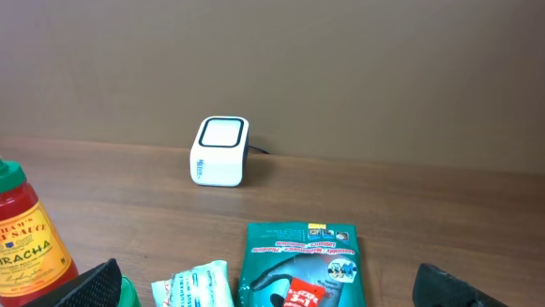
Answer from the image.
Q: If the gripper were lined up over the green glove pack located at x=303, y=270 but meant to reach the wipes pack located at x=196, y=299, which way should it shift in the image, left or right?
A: Left.
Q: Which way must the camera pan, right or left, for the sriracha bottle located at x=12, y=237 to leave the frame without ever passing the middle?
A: Right.
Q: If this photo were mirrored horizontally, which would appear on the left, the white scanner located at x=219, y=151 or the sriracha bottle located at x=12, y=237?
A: The white scanner.
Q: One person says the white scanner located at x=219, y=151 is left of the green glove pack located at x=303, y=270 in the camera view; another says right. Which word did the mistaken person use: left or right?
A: Right.
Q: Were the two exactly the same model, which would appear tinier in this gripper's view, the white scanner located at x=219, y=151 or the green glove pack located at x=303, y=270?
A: The white scanner.
